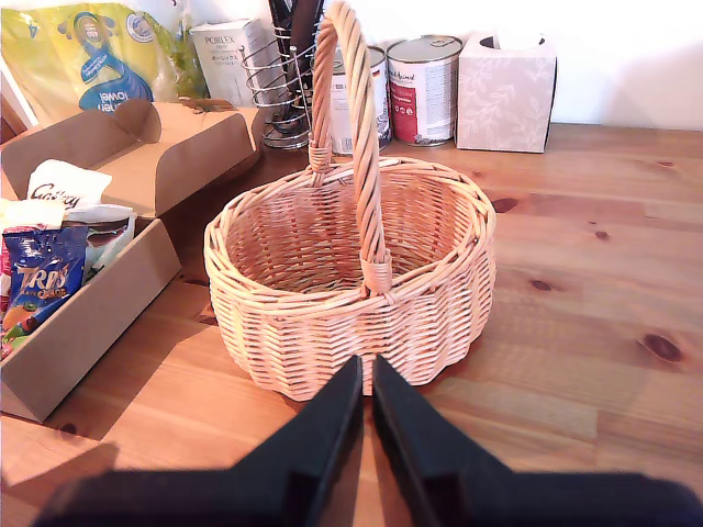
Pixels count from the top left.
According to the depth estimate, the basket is 30.1 centimetres from the camera.
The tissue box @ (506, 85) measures 11.3 centimetres across.
